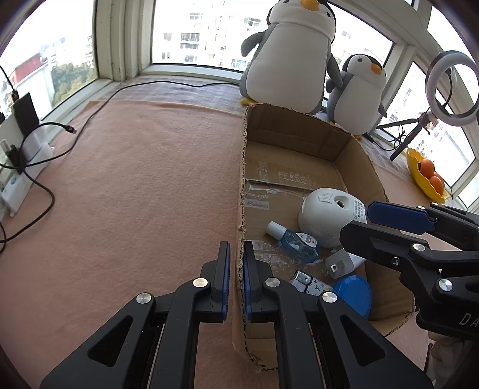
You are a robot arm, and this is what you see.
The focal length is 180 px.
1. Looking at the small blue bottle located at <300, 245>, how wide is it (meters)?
0.022 m.
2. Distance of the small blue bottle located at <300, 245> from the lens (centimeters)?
15.4 cm.
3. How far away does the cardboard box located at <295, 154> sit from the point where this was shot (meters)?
0.257 m.
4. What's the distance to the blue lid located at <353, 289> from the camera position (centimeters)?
12.4 cm.
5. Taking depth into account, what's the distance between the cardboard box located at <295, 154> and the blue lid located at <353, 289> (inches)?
7.8 in.
